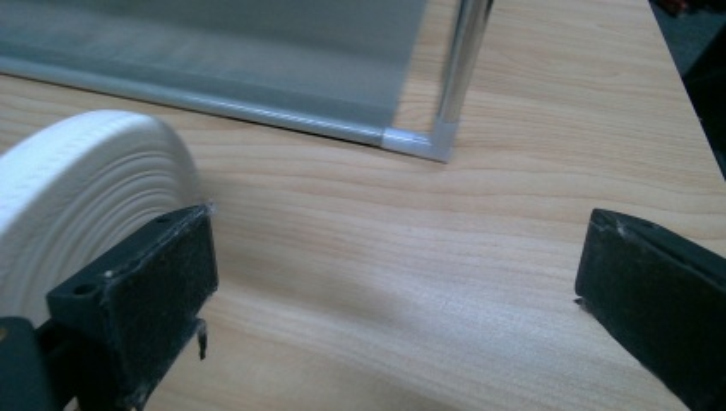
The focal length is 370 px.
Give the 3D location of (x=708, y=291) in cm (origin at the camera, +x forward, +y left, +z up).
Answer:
(6.0, -5.6, -1.4)

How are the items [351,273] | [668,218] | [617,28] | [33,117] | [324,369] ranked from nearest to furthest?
[324,369], [351,273], [668,218], [33,117], [617,28]

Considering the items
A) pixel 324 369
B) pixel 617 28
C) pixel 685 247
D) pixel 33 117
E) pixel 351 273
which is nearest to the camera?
pixel 685 247

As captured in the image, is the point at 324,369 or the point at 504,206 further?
the point at 504,206

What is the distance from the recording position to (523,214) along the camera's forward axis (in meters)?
0.176

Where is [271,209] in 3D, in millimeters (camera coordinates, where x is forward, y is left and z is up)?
(174, 42, -2)

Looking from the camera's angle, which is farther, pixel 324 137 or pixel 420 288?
pixel 324 137

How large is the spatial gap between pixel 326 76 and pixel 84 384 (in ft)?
0.667

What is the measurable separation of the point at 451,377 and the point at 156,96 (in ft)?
0.680

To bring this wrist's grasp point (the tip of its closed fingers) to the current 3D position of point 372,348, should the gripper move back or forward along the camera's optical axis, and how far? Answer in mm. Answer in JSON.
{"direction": "forward", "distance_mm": 26}

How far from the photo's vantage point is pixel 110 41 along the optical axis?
24.5 cm

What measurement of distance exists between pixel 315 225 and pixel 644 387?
5.53 inches

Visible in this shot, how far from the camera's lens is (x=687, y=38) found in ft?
3.924

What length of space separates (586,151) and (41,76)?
0.316m

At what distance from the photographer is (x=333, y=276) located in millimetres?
155

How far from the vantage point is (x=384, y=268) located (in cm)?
15.8

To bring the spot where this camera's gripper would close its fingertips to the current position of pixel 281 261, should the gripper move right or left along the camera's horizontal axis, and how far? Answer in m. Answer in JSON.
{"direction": "left", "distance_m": 0.043}

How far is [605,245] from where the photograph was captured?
0.078 meters

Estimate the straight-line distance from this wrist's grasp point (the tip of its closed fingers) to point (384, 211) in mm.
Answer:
63

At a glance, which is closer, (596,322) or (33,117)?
(596,322)

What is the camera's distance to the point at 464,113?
0.216 metres

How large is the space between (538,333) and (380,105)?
5.58 inches

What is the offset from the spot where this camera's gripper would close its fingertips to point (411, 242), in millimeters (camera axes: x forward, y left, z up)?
(53, -13, -10)

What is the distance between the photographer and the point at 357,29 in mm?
258

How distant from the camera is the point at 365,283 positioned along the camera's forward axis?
15.4cm

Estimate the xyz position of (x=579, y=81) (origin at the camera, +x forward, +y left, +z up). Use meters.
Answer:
(0.236, -0.139, 0.079)

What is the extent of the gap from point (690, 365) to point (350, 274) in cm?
11.1
